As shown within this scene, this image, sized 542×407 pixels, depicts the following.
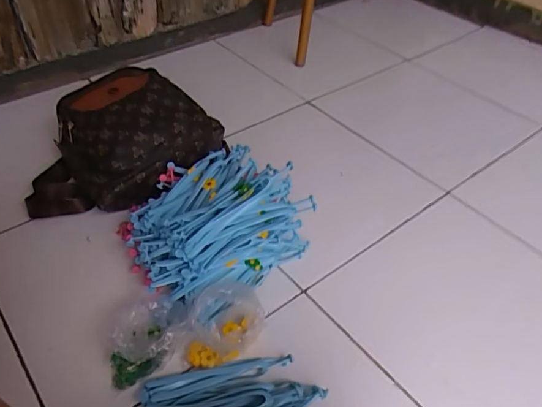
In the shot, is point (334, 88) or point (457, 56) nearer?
point (334, 88)

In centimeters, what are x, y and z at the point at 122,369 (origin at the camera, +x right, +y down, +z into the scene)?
(-19.3, 21.6, 53.1)

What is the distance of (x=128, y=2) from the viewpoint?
3.350 feet

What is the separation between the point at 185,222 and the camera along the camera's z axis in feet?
1.98

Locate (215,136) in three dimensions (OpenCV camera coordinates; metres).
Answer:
(-0.101, -0.119, 0.770)

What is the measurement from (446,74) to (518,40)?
207mm

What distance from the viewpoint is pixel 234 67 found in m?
1.12

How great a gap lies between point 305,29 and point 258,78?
17.8 centimetres

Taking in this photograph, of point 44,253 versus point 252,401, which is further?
point 44,253

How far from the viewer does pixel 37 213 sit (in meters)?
0.71

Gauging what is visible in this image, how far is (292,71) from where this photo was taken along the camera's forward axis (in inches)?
44.54

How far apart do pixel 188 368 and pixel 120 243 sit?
250mm

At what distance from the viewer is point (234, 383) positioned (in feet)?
1.83

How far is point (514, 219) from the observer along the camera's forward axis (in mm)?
1337

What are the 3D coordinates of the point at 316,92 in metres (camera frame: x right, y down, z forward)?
(0.109, -0.275, 1.101)

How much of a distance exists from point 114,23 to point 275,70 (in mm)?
409

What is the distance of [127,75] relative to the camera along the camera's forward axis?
0.78 metres

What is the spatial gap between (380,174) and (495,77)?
0.66 meters

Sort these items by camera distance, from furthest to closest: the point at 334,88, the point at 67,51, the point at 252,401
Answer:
1. the point at 334,88
2. the point at 67,51
3. the point at 252,401

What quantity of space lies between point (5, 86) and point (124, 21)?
0.32 m

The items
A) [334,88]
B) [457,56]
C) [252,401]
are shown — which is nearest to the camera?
[252,401]

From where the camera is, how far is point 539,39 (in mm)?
1328

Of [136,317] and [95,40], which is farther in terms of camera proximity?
[95,40]
